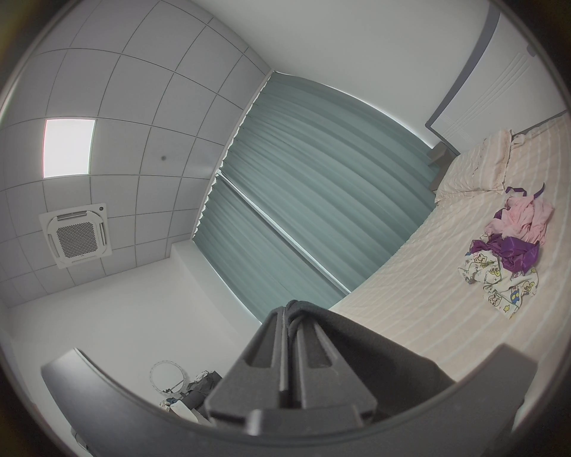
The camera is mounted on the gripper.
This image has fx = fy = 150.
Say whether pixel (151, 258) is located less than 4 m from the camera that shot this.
yes
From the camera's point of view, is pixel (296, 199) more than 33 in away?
yes
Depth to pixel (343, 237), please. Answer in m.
1.633 m
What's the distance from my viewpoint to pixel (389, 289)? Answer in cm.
82.7 cm
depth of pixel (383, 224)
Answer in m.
1.424 m
